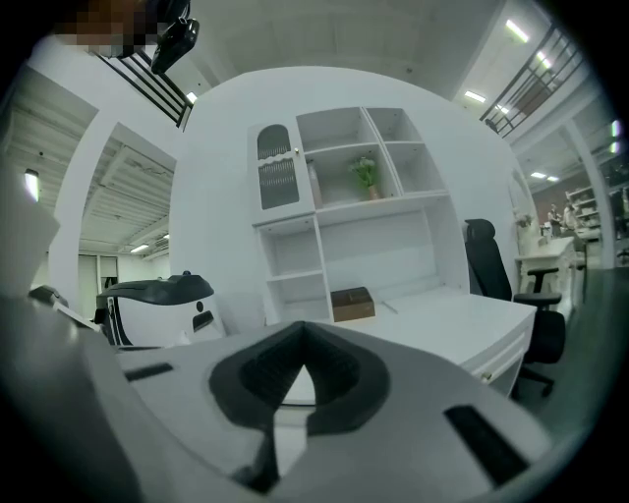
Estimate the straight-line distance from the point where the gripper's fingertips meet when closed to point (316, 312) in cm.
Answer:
72.0

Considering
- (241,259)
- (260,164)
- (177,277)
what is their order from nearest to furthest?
(177,277) → (260,164) → (241,259)

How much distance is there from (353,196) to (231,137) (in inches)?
44.69

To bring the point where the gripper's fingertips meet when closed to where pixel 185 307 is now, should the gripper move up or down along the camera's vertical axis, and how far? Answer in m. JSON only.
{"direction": "down", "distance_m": 0.191}

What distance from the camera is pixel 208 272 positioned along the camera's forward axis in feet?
3.024

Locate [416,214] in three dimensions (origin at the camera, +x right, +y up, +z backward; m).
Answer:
(0.651, 0.225, -0.785)

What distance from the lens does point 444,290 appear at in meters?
0.633

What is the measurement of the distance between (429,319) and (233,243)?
1099 mm

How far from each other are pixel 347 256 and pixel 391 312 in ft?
1.219

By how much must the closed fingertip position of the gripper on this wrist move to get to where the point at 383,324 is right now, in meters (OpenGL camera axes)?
(0.289, -0.228, -0.394)

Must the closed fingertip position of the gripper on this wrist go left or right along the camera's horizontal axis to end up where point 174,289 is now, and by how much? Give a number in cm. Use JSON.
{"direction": "left", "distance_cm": 56.9}

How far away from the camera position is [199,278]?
0.654 m

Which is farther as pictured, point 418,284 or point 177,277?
point 418,284

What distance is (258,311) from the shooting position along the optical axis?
2.806 ft

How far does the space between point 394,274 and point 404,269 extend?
2.69 inches

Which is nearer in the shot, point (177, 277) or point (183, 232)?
point (177, 277)

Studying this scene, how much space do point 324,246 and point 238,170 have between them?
83.3 centimetres

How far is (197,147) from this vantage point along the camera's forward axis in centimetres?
103.9

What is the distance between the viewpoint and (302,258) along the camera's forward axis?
0.835 metres

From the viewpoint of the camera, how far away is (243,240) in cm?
90.1

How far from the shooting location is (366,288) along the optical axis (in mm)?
789

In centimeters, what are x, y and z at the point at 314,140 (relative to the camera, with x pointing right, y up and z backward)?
(2.6, 75.0, -87.1)

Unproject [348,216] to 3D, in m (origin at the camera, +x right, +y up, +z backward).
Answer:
(0.195, 0.178, -0.735)

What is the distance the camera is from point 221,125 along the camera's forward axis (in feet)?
3.342

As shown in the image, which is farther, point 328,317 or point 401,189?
point 328,317

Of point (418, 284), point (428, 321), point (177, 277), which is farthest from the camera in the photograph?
point (418, 284)

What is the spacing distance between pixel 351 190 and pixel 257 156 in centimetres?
54.6
